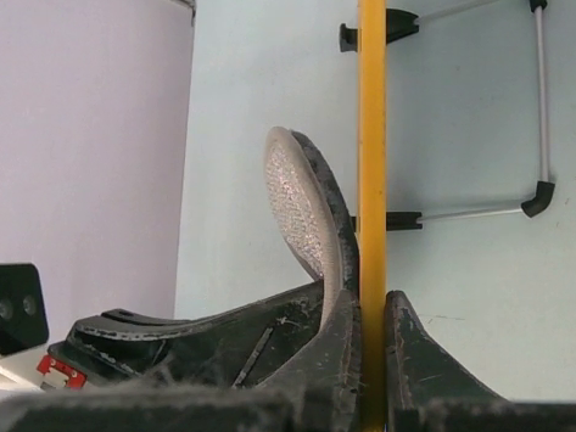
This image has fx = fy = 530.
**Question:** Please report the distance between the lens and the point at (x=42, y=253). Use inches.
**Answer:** Its depth is about 25.3 in.

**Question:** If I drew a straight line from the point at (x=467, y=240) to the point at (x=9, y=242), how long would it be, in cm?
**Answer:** My estimate is 50.1 cm.

